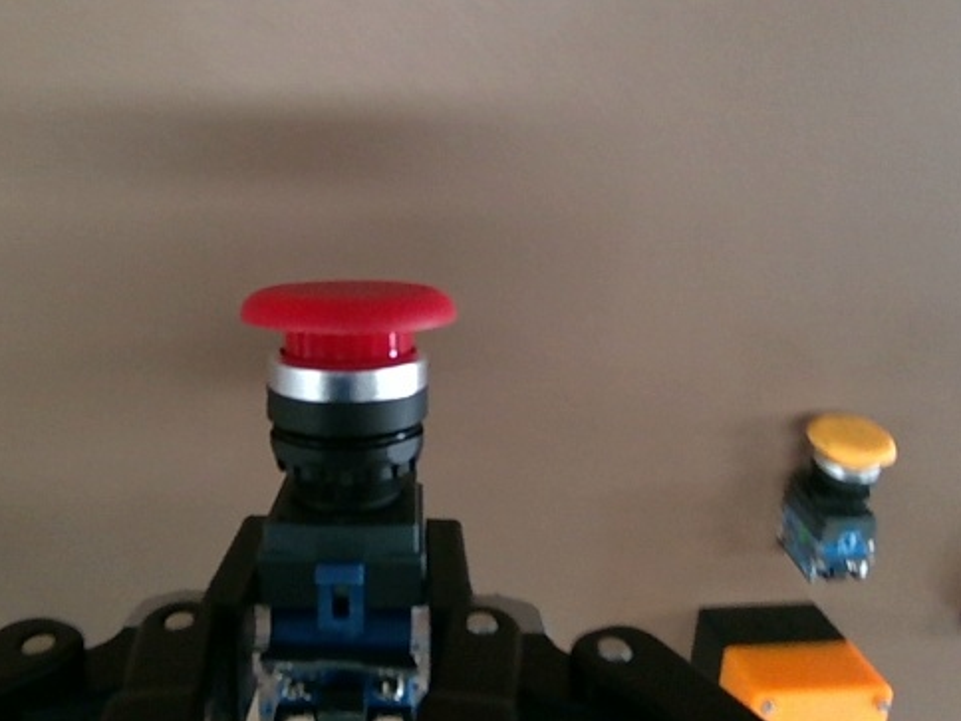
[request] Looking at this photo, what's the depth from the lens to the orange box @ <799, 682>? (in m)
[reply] ~0.378m.
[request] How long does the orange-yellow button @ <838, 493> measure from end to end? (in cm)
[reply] ~8.7cm.
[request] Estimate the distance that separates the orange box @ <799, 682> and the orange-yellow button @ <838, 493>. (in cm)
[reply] ~9.6cm.
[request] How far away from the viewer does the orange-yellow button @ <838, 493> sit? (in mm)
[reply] ~378mm.
